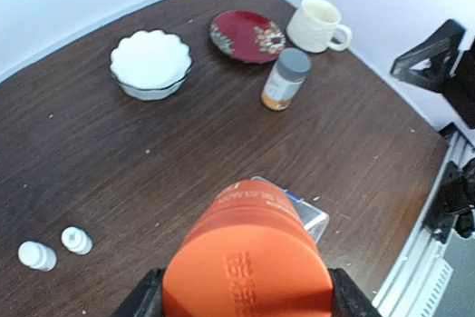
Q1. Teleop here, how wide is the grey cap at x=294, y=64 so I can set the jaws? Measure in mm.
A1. 49

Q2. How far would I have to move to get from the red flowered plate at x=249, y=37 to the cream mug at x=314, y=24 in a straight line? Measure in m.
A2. 0.136

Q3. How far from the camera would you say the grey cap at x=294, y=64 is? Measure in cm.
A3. 45.8

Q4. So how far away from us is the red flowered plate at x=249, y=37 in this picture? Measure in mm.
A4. 616

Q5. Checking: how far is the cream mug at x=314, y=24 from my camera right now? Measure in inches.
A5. 23.1

